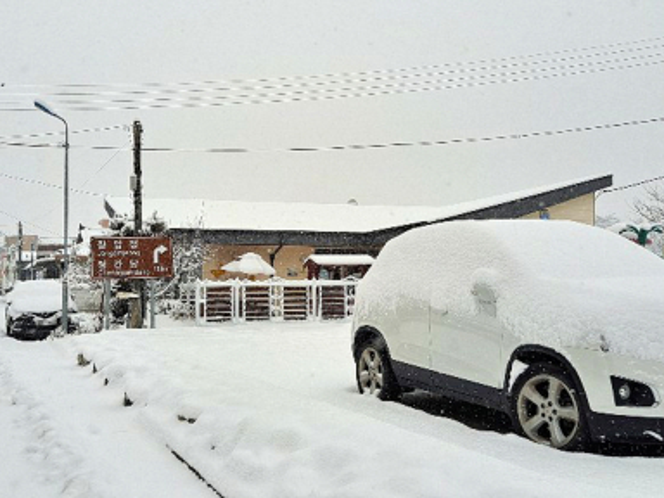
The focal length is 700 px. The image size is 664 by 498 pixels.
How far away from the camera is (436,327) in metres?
5.82

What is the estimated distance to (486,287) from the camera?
17.2 feet

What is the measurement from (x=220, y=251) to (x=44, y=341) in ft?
41.7

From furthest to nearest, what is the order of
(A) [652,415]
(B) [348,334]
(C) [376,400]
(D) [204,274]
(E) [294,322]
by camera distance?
(D) [204,274] > (E) [294,322] > (B) [348,334] > (C) [376,400] > (A) [652,415]

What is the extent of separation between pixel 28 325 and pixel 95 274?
3.68m

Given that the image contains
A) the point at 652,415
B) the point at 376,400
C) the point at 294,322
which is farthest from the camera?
the point at 294,322

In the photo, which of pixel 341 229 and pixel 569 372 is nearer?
pixel 569 372

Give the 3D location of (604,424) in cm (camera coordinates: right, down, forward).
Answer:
(168, 109, 437)

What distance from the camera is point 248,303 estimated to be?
17.9m

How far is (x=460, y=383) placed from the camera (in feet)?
18.2

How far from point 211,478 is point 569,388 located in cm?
234

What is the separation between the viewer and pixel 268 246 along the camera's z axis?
2929cm

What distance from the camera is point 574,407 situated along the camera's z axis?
4.59 meters

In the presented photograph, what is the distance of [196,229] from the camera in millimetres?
25207

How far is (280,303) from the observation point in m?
18.6

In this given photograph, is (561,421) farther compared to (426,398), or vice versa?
(426,398)

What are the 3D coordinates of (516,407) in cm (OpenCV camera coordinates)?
(130, 112, 497)

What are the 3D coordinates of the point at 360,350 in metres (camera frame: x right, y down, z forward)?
(0.29, 1.03, 7.14)

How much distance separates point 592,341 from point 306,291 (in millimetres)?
14434

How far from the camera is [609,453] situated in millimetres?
4599

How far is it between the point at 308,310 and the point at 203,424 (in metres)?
13.8

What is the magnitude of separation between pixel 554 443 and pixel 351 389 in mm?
2943

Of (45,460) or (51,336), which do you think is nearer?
(45,460)
